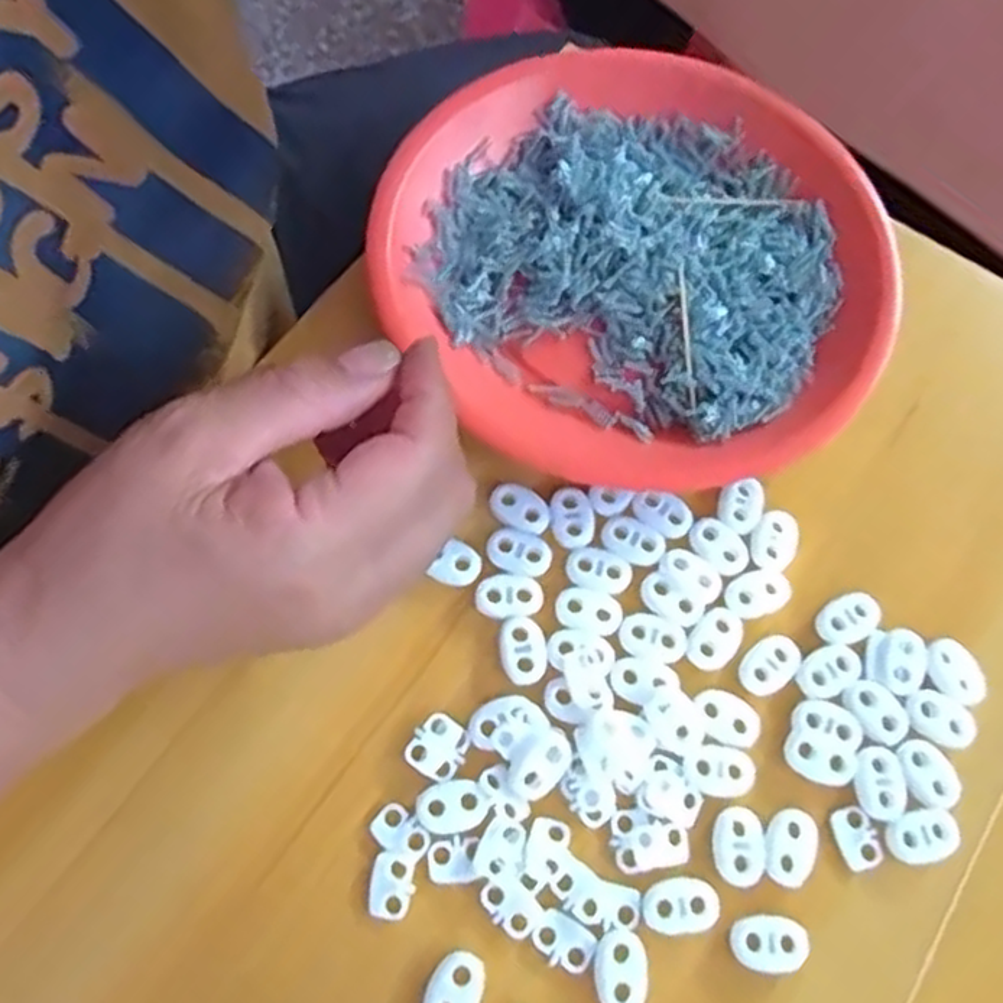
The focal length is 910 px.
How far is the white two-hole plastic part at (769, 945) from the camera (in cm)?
27.0
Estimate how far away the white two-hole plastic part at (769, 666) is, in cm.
30.1
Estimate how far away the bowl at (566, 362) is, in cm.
34.7
